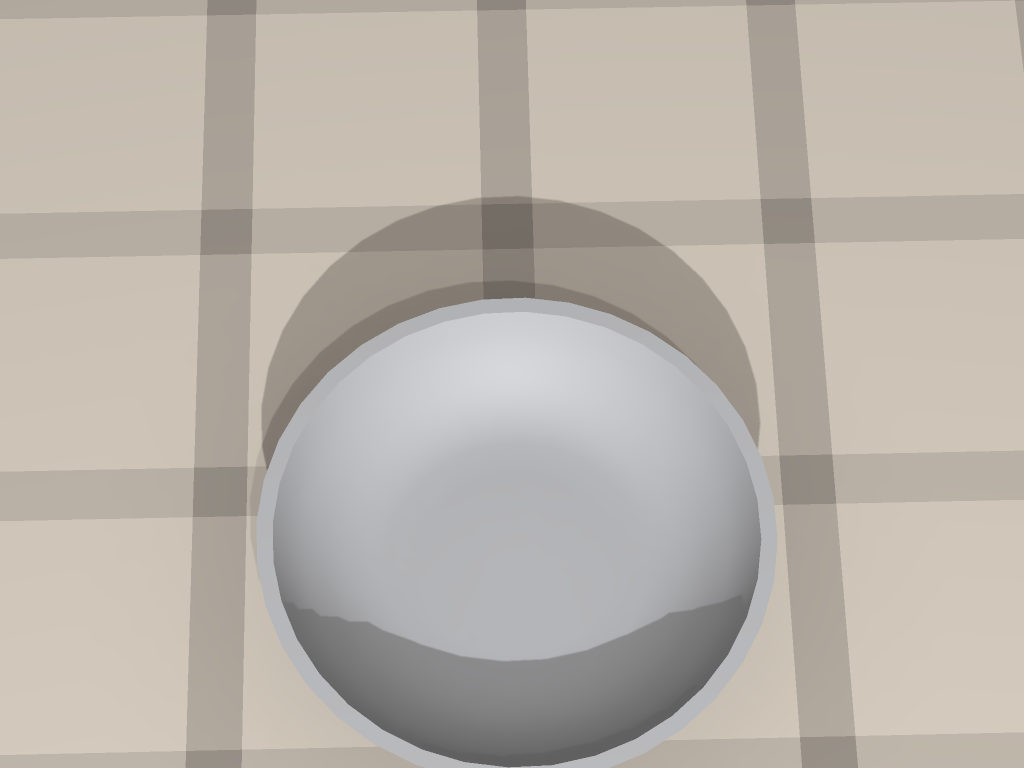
depth reading for the bowl located at (516, 538): 498mm
the surface at (379, 644) depth value: 487mm
range to the surface at (693, 561): 493mm
true distance the surface at (119, 694) to the bowl located at (516, 538): 80mm
Distance (the surface at (31, 398), the surface at (693, 561)): 133mm
the surface at (31, 398) depth from viewpoint: 514mm
